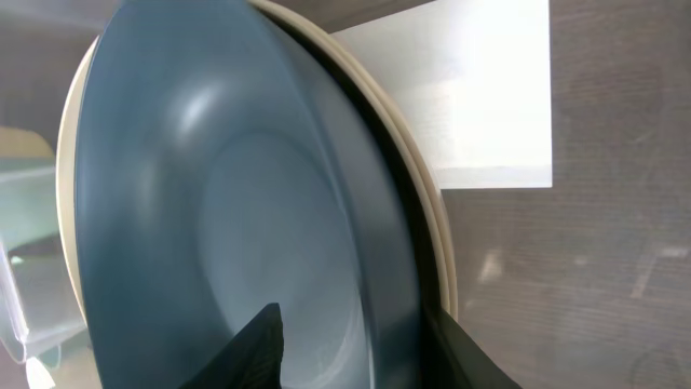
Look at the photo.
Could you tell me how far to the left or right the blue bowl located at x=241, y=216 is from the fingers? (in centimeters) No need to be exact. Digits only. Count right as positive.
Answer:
-5
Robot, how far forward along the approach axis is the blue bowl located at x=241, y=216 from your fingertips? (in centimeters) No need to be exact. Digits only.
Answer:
8
